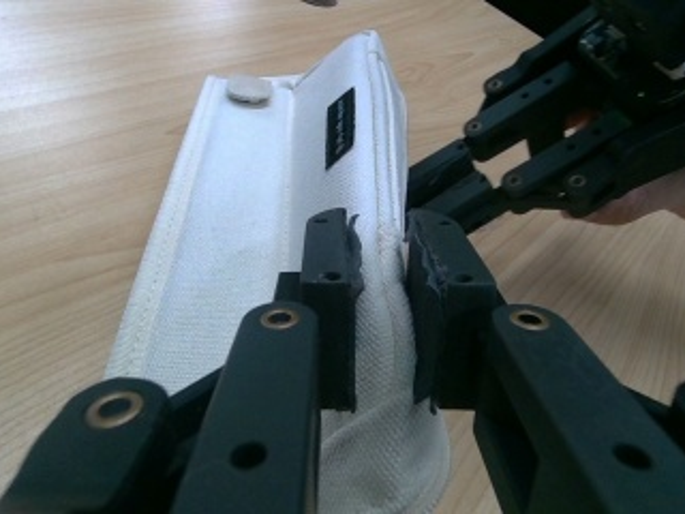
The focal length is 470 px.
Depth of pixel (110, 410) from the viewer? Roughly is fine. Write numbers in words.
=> six centimetres
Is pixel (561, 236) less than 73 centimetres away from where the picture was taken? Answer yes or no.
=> yes
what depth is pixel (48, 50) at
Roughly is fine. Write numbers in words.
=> twenty-eight centimetres
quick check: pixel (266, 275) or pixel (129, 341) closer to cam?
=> pixel (129, 341)
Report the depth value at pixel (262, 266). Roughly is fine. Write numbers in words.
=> twenty centimetres
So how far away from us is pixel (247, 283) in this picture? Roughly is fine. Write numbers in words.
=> twenty centimetres
